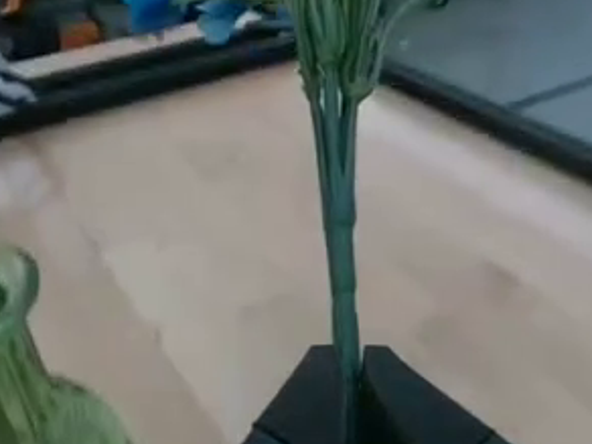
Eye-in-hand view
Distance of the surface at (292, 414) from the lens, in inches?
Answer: Approx. 3.0 inches.
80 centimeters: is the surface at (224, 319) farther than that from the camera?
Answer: No.
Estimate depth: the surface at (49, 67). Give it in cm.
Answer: Approx. 66.5 centimeters.
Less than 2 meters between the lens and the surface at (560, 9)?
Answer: No.
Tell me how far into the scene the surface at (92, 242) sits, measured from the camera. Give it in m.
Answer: Approx. 0.415 meters.
